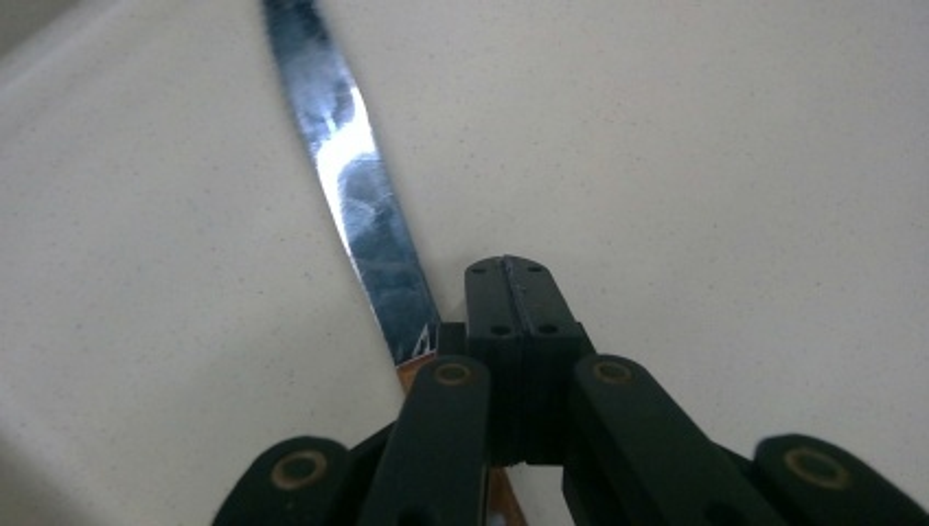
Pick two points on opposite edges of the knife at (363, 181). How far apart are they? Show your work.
True span ~ 1.5 cm
Opposite edges: (326, 195), (386, 174)
Span in the image = sqrt((386 - 326)**2 + (195 - 174)**2) = 64 px
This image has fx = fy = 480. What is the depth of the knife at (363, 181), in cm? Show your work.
Depth = focal length * true span / span in the image = 480 * 1.5 / 64 = 11.2 cm
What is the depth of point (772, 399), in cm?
12.6
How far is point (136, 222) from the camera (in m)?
0.107
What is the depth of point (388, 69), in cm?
12.0
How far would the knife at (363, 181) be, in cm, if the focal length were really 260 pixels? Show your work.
Depth = focal length * true span / span in the image = 260 * 1.5 / 64 = 6.1 cm
